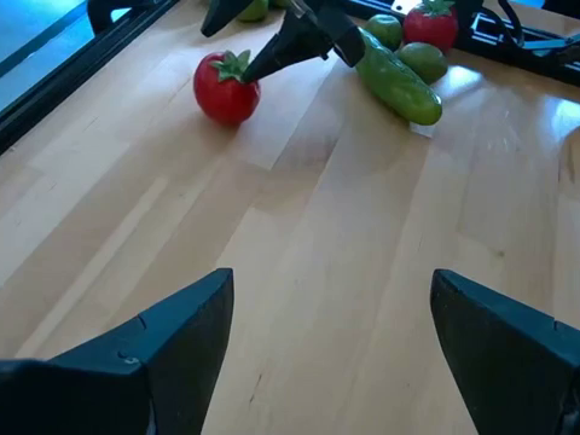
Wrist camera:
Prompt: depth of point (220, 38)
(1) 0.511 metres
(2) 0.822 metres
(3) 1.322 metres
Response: 1

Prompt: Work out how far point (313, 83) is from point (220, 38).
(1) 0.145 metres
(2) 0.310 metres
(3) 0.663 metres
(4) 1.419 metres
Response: 1

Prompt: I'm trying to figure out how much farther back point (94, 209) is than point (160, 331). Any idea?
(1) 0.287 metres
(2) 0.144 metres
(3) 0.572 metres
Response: 1

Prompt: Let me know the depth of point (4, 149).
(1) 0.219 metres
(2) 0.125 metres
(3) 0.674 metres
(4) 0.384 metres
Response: 4

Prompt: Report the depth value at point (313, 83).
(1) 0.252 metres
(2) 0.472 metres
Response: 2

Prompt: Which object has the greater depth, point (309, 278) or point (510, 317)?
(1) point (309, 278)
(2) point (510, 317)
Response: 1

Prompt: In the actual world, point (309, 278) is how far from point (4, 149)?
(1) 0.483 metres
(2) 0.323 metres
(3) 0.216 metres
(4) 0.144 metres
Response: 2

